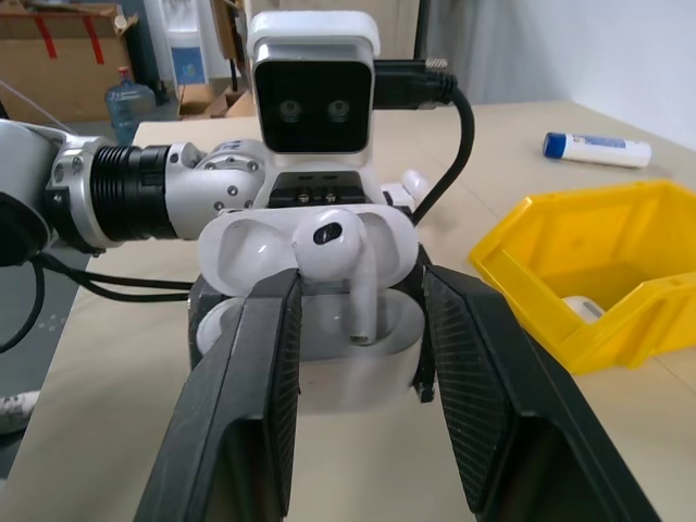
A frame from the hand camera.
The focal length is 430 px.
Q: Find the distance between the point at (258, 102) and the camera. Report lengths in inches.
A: Approximately 5.9 inches.
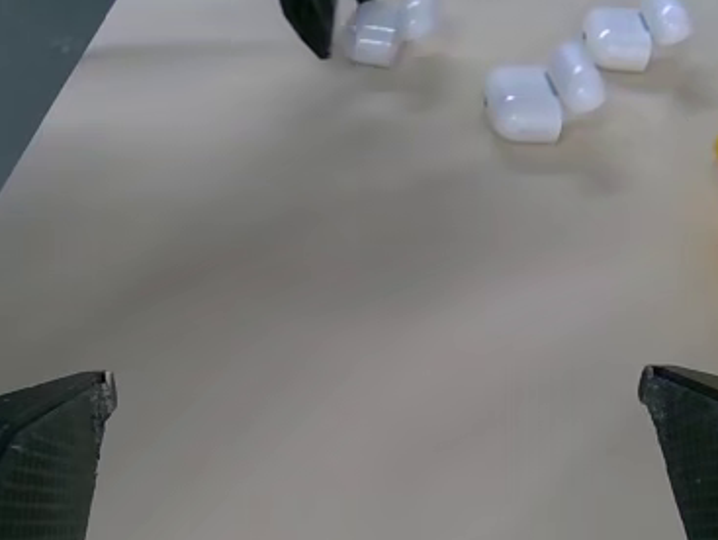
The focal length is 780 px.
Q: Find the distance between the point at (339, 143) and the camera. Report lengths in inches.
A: Approximately 14.4 inches.
